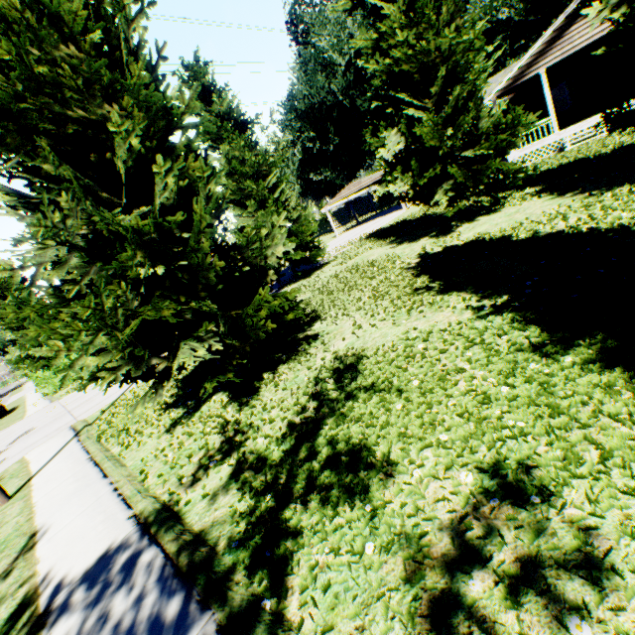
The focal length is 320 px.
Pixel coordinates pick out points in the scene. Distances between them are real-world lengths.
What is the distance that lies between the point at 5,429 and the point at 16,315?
18.0 metres

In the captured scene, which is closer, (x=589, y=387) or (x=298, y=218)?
(x=589, y=387)

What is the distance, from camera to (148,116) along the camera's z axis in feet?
16.8

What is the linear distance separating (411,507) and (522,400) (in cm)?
162

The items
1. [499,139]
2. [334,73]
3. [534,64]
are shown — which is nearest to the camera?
[499,139]

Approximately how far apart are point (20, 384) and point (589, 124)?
301 feet

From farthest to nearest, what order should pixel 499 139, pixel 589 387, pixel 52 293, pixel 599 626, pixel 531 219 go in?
1. pixel 499 139
2. pixel 531 219
3. pixel 52 293
4. pixel 589 387
5. pixel 599 626

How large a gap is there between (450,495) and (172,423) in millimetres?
6462

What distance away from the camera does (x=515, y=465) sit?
2.75 meters

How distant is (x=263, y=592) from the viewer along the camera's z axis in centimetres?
273

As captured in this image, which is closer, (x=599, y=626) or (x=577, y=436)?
(x=599, y=626)

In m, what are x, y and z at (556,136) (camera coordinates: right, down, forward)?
(13.86, -10.52, 18.44)

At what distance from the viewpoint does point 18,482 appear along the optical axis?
807 cm

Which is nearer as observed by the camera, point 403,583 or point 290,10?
point 403,583

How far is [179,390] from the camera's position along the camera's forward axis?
9.41 meters

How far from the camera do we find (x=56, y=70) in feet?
15.0

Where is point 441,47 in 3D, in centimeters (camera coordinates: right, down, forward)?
(389, -852, 1001)

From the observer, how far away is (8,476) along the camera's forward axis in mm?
8945

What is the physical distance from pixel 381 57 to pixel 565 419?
12.7 m

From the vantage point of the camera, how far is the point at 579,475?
7.88 ft

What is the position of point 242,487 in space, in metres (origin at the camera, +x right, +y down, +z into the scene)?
(-0.95, 2.16, 4.03)

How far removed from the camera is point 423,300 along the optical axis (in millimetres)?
7211

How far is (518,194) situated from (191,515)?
15.3m
